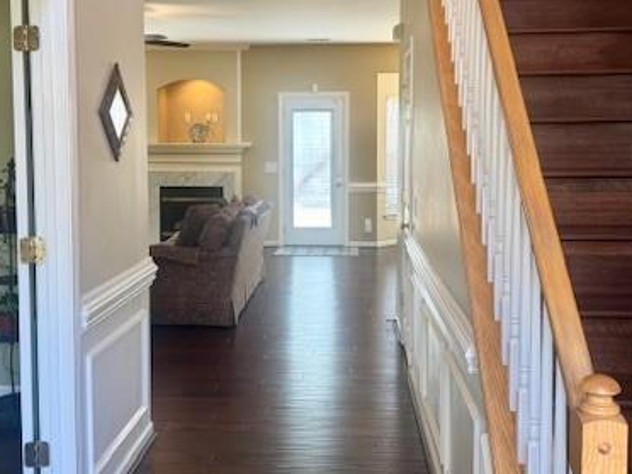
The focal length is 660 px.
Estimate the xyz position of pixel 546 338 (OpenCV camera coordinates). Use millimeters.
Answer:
(455, 199, 1340)

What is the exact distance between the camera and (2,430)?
3.40 metres

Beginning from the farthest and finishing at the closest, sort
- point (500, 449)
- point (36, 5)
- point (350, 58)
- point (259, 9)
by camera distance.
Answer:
point (350, 58) > point (259, 9) > point (36, 5) > point (500, 449)

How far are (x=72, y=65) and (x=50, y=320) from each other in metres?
0.90

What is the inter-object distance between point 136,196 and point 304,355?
2.02 metres

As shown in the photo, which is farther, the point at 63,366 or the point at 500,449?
the point at 63,366

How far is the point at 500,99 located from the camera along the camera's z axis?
5.14 ft

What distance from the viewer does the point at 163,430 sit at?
11.3 feet

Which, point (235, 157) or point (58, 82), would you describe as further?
point (235, 157)

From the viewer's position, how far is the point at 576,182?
2371 mm

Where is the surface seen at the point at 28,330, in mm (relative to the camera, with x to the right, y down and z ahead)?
(-1026, 330, 2374)

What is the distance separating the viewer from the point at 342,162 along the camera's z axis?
9.10 meters

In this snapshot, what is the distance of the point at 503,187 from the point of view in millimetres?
1648

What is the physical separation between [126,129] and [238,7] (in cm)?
378

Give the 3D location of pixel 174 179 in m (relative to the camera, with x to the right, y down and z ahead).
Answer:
(-1.98, -0.81, 9.16)

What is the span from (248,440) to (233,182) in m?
6.07

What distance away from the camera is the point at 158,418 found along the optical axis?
361cm

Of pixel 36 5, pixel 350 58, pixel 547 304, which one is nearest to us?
pixel 547 304

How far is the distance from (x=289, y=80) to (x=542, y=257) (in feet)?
26.6

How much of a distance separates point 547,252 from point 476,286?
22.5 inches

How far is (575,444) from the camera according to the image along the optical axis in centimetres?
108

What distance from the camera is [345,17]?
677cm

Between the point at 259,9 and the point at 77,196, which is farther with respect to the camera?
the point at 259,9
